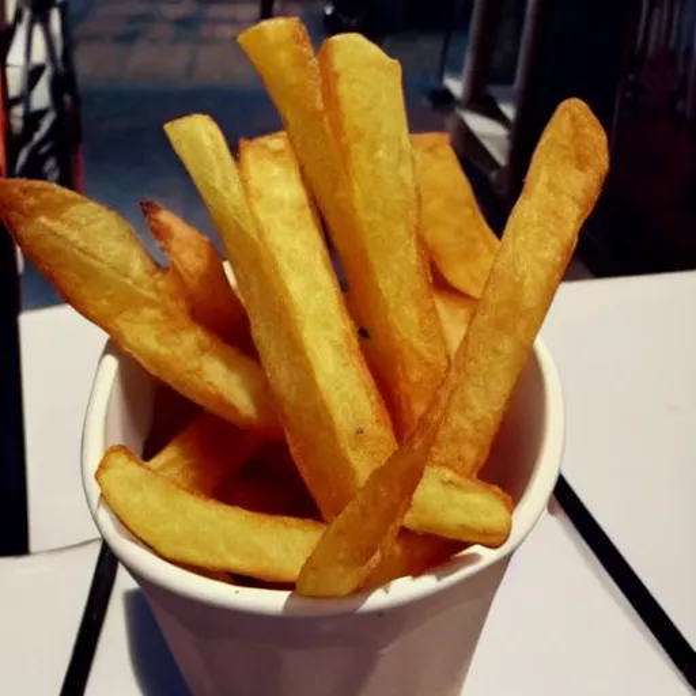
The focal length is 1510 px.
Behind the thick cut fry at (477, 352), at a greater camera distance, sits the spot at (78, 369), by 14 centimetres.
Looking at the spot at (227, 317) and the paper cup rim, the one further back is the spot at (227, 317).
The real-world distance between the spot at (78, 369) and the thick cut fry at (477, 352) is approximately 17 centimetres.
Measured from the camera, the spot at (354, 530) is 25 centimetres away.
